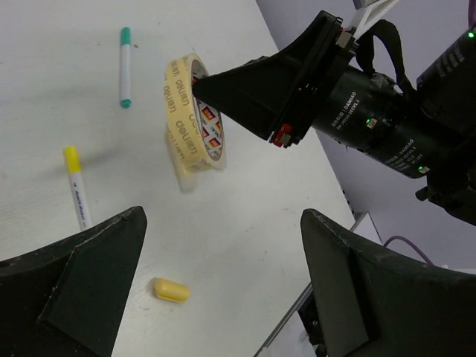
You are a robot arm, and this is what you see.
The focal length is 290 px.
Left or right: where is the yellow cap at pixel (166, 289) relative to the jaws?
left

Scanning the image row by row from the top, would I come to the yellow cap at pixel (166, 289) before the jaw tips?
no

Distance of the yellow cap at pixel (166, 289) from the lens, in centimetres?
34.0 centimetres

